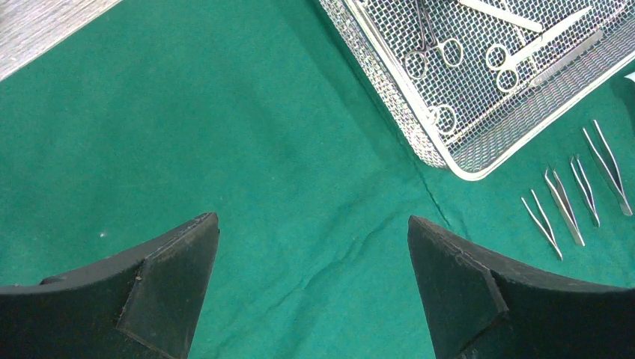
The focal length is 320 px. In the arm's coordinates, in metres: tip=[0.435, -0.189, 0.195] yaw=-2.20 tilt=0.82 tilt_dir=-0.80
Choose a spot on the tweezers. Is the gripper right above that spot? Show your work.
Tweezers: pixel (607, 164)
Spot straight below the gripper: (282, 187)
Gap right in the picture ≈ 0.394 m
Gap up in the picture ≈ 0.022 m
Picture right, in the arm's axes = (cos(yaw), sin(yaw)) = (cos(-2.20), sin(-2.20)) = (-0.589, -0.808)
Picture up, in the arm's axes = (-sin(yaw), cos(yaw)) = (0.808, -0.589)
Move = gap right * picture right + gap up * picture up = 0.394 * (-0.589, -0.808) + 0.022 * (0.808, -0.589) = (-0.214, -0.331) m
New position = tip + move = (0.435, -0.189) + (-0.214, -0.331) = (0.221, -0.520) m
Length of the move = sqrt((-0.214)^2 + (-0.331)^2) = 0.394 m
Lined up (within 0.02 m)? 0.394 >= 0.02, so no
